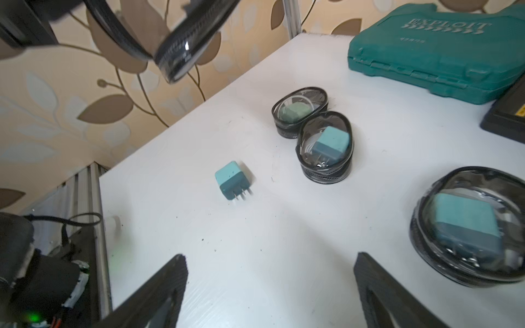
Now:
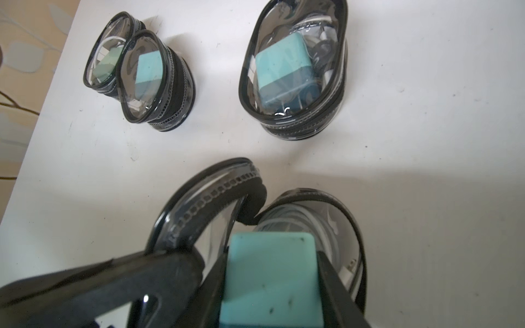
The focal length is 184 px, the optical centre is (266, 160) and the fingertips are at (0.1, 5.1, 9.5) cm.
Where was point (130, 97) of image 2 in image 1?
[306, 146]
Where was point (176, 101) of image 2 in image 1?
[341, 171]
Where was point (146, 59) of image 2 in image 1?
[333, 132]
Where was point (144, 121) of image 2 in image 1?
[311, 169]
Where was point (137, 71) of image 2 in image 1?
[322, 134]
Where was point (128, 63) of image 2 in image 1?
[317, 124]
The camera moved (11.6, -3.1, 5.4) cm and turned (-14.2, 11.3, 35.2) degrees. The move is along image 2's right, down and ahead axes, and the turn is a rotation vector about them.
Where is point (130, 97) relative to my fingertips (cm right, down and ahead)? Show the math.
Match in image 1: (306, 146)
Lens distortion: small
With the camera's turn undone = (306, 146) rotated by (14.2, -11.3, -35.2) degrees = (242, 91)
Parallax in x = 242 - 130 = 112 px
Pixels from centre = 242 - 266 = -24 px
Depth = (focal length × move right - pixels from centre × move ahead) / parallax = (184 × 11.6 - (-24) × 5.4) / 112 = (2134.4 - (-129.6)) / 112 = 2264 / 112 = 20.2 cm
Right of the camera ≈ -15.0 cm
Down from the camera ≈ -6.4 cm
From the fingertips = (right, down, depth) - fingertips = (-15.0, -6.4, 20.2) - (0.1, 5.1, 9.5) = (-15.1, -11.5, 10.7) cm
Would the fingertips close on that exact spot? no
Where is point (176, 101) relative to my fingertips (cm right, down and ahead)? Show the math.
Match in image 1: (341, 171)
Lens distortion: small
With the camera's turn undone = (341, 171) rotated by (14.2, -11.3, -35.2) degrees = (285, 94)
Parallax in x = 285 - 176 = 109 px
Pixels from centre = 285 - 266 = 19 px
Depth = (focal length × move right - pixels from centre × move ahead) / parallax = (184 × 11.6 - 19 × 5.4) / 109 = (2134.4 - 102.6) / 109 = 2031.8 / 109 = 18.6 cm
Right of the camera ≈ -9.1 cm
Down from the camera ≈ -5.6 cm
From the fingertips = (right, down, depth) - fingertips = (-9.1, -5.6, 18.6) - (0.1, 5.1, 9.5) = (-9.2, -10.7, 9.1) cm
Would the fingertips close on that exact spot? no
